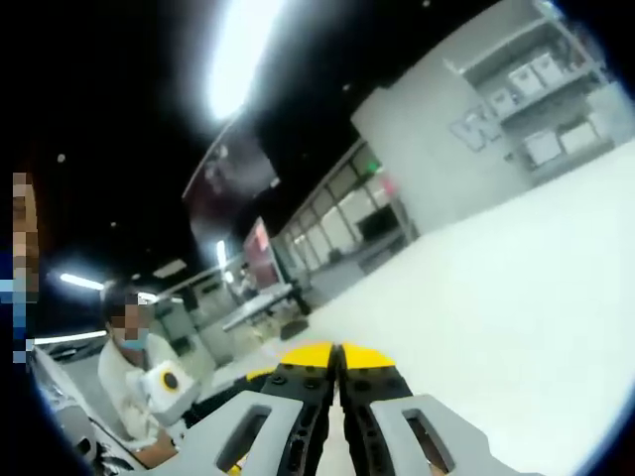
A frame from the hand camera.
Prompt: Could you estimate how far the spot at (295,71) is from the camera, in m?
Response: 2.069 m

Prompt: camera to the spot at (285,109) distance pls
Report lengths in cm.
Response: 268.0 cm

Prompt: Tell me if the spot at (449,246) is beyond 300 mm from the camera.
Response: yes

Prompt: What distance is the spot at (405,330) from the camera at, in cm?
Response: 31.0 cm

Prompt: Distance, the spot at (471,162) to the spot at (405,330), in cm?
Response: 314.9 cm

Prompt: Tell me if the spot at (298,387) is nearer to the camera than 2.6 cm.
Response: no

